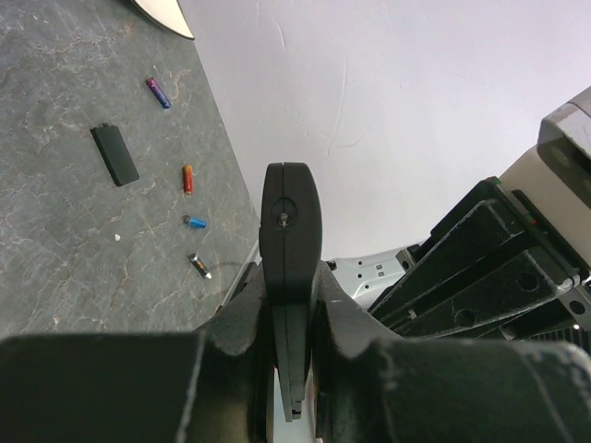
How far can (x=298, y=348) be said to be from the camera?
94 millimetres

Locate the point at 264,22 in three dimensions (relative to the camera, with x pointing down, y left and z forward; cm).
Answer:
(-39.7, 7.3, 71.4)

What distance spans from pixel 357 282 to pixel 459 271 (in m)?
0.33

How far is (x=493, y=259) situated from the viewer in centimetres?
16.7

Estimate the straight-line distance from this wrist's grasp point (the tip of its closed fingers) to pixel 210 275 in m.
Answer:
0.35

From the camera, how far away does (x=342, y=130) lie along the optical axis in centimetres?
77.4

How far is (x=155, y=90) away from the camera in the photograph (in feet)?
1.53

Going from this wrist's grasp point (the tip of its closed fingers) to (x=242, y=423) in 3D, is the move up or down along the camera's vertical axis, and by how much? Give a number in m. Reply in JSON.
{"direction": "down", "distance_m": 0.017}

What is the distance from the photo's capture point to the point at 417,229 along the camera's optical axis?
2.739 ft

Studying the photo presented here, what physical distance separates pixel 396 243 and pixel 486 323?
2.277 feet

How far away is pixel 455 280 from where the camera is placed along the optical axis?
6.95 inches

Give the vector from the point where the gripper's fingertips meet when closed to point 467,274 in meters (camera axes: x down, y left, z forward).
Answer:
(0.006, -0.083, 0.025)

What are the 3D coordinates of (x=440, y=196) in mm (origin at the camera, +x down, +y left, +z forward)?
(-59, -313, 810)

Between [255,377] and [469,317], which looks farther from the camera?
[469,317]

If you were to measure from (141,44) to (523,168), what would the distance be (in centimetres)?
48.7

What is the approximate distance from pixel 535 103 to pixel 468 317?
2.492 feet

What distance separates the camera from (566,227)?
16.1 centimetres

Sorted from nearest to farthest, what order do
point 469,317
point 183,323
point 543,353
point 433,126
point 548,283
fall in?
point 543,353 → point 548,283 → point 469,317 → point 183,323 → point 433,126

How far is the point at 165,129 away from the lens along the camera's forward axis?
0.47m

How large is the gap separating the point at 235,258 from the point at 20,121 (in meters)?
0.38

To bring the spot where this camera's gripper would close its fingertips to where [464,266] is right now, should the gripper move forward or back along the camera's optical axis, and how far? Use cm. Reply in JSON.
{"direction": "forward", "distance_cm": 2.4}

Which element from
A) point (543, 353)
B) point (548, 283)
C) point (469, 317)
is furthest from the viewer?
point (469, 317)

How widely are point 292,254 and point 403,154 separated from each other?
75.8 cm

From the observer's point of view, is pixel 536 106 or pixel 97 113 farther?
pixel 536 106

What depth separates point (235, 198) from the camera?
68.2cm

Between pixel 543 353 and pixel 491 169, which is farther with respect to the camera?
pixel 491 169

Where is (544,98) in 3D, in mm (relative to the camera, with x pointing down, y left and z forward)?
(-256, -501, 738)
